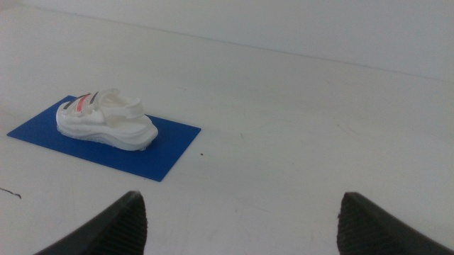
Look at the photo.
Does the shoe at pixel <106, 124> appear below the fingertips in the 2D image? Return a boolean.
False.

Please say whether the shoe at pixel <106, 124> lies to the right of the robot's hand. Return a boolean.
False

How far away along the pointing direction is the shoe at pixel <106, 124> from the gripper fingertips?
Approximately 0.215 meters.

